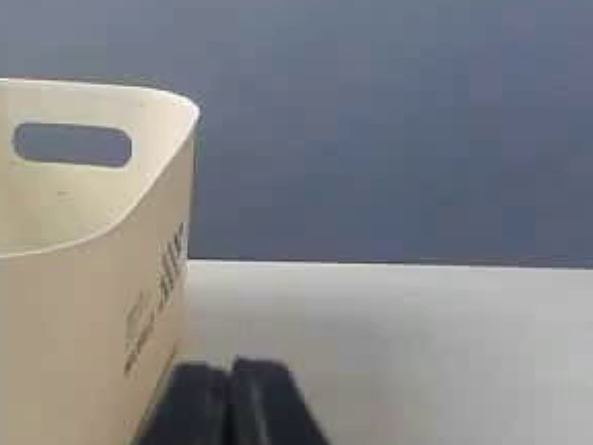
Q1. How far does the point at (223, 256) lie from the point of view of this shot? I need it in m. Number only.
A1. 1.043

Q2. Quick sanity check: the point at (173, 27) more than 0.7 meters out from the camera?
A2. Yes

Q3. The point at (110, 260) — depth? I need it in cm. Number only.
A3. 40.7

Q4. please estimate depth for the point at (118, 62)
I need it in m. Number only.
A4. 0.960

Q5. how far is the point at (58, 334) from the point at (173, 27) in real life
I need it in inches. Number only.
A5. 23.6

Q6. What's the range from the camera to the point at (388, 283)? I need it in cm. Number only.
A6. 69.8

